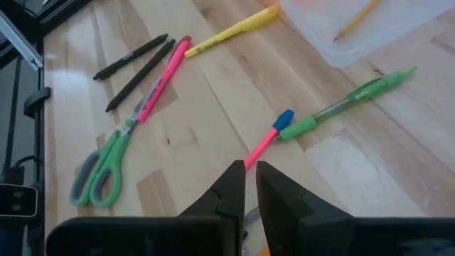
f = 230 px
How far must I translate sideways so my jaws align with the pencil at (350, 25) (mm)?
Looks like 121 millimetres right.
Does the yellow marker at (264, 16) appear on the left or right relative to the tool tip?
Easy: right.
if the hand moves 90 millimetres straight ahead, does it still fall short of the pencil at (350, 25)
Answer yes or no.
Yes.
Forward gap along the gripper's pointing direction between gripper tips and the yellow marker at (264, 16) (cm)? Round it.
23 centimetres from the fingertips.
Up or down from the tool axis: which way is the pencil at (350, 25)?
You'd move up.
